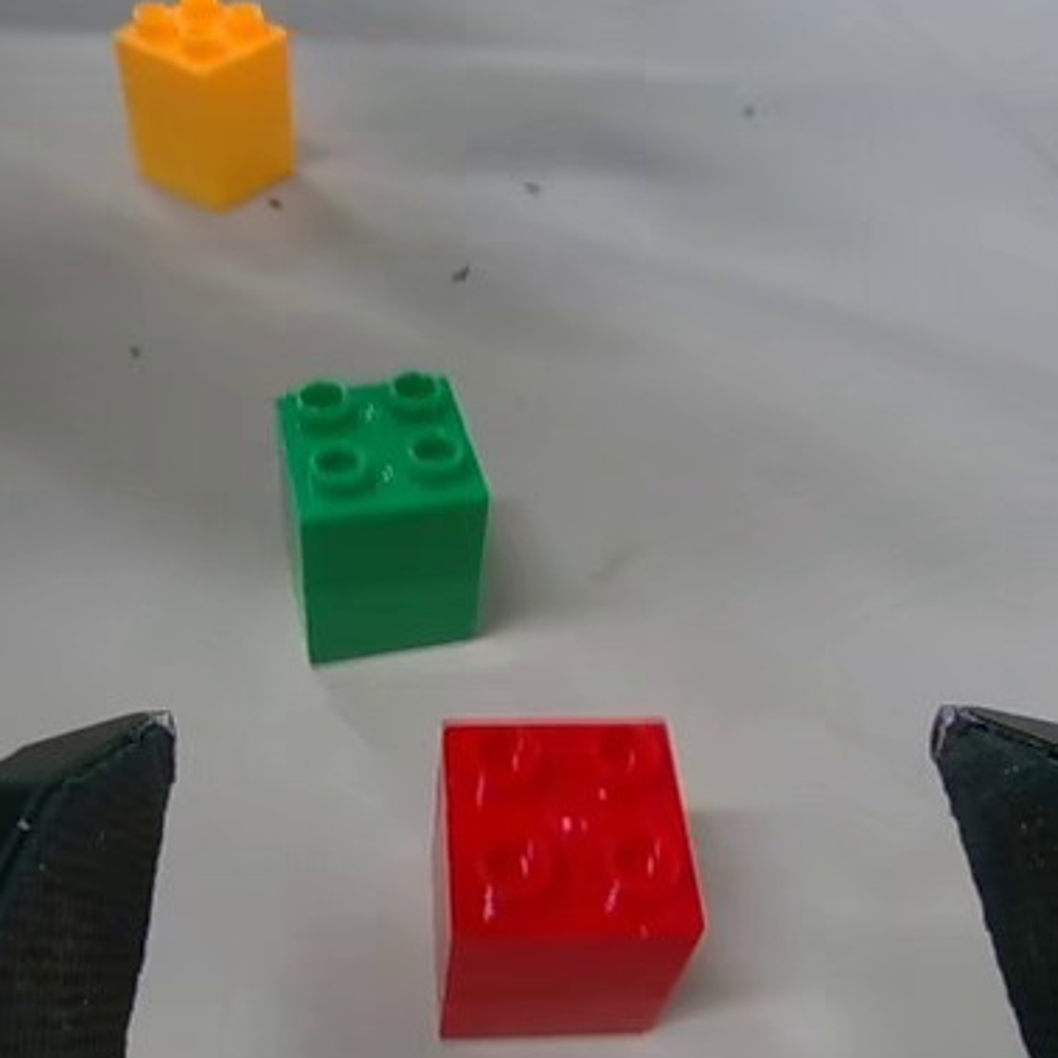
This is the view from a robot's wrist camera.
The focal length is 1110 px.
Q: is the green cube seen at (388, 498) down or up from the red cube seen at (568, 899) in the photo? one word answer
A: up
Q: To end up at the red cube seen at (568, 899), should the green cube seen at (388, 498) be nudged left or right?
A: right
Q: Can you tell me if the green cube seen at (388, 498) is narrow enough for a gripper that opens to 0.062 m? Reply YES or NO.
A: YES
